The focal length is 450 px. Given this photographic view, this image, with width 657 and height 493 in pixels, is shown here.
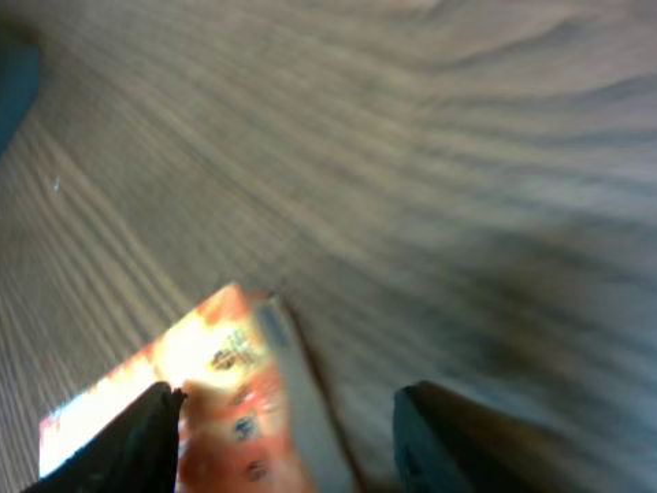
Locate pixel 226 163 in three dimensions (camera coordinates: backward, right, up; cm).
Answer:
(-14.9, -3.5, 2.8)

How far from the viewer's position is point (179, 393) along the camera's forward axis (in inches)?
3.70

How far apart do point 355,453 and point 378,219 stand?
5.8cm

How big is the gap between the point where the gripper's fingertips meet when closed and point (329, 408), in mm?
17

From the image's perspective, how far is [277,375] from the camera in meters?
0.090

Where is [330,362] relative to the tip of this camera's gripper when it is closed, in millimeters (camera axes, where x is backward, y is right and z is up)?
(-18, 7, 5)

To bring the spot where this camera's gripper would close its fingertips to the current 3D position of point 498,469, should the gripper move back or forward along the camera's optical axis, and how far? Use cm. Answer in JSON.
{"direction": "back", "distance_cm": 3.2}

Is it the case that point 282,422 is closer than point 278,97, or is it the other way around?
point 282,422

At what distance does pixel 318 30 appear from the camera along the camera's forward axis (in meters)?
0.148

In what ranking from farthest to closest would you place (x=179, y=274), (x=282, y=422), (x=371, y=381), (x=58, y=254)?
(x=58, y=254) → (x=179, y=274) → (x=371, y=381) → (x=282, y=422)

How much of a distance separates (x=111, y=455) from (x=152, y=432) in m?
0.013

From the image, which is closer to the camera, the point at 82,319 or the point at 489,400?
the point at 489,400

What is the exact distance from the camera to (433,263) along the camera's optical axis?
10.9 centimetres

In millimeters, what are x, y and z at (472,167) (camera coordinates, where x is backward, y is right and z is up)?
(-111, 35, 19)

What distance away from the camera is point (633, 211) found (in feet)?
0.308

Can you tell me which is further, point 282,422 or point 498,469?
point 282,422

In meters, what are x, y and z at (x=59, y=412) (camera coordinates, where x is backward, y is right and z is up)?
(-0.114, -0.072, -0.045)

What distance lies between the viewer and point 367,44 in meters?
0.137

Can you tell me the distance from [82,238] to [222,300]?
106 millimetres

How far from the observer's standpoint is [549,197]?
102 mm

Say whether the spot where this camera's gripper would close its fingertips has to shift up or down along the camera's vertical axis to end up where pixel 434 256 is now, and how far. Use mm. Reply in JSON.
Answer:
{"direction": "up", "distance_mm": 32}

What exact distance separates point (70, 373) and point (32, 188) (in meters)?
0.103

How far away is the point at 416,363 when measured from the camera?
0.104 metres

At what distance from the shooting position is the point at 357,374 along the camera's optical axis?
10.9cm

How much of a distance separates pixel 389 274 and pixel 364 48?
0.072 meters

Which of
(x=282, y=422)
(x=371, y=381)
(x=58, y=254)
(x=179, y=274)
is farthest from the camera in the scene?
(x=58, y=254)

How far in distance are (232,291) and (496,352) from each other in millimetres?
59
